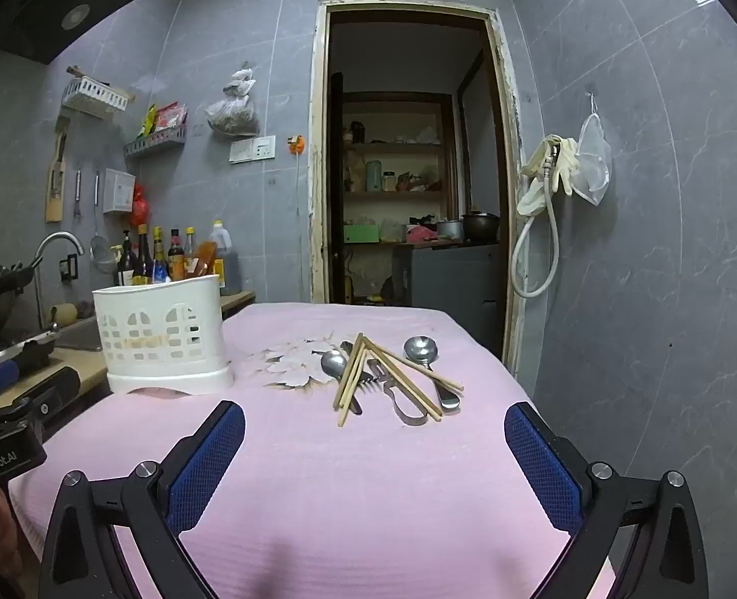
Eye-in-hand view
Operator: How much greater is the camera distance to the spot at (401, 103) than to the spot at (444, 296)? Give it in meters.
Robot: 0.651m
Operator: Compute the depth of the spot at (557, 357) in camera coordinates. Give it in meters.
Robot: 0.916m
Operator: Depth estimate for the pink cloth at (375, 480), please. Give it in meters.
Robot: 0.182m
